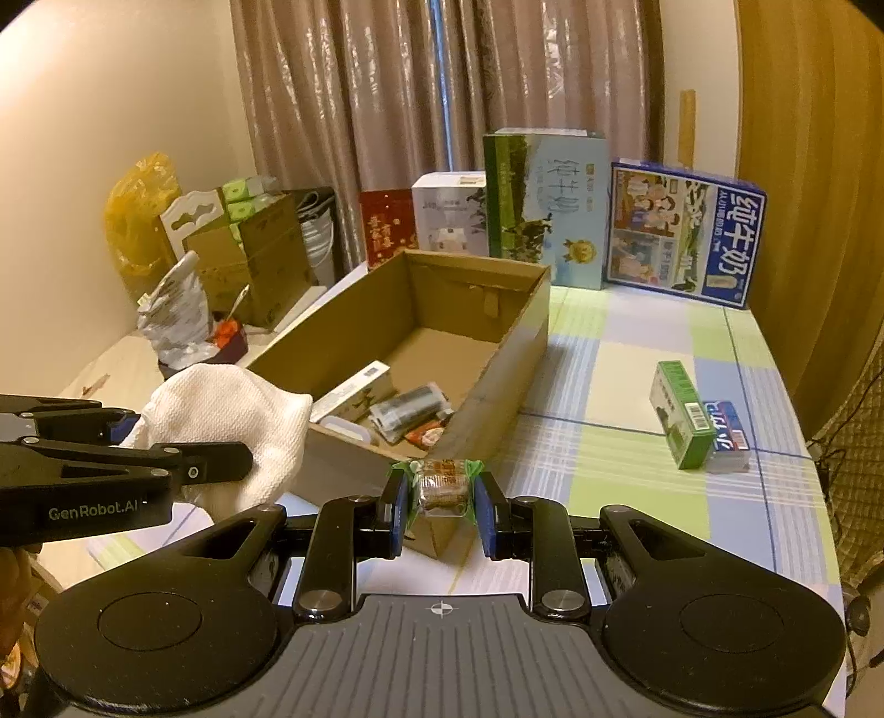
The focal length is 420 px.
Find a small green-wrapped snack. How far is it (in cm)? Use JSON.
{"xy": [440, 490], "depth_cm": 13.4}
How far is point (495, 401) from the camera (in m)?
0.372
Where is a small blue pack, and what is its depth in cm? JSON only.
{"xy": [730, 437], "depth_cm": 36.1}
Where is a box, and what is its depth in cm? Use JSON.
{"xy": [498, 382], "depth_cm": 36.7}
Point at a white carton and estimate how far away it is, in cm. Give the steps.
Location: (354, 396)
Opposite edges: (342, 383), (366, 416)
Span in the image = √((366 − 342)² + (416 − 383)²) = 41 px
Actual span ≈ 4.9 cm
Depth = focal length × actual span ÷ span in the image = 420 × 4.9 ÷ 41 = 50.2 cm
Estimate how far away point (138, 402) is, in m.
1.024
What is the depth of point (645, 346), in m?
0.550
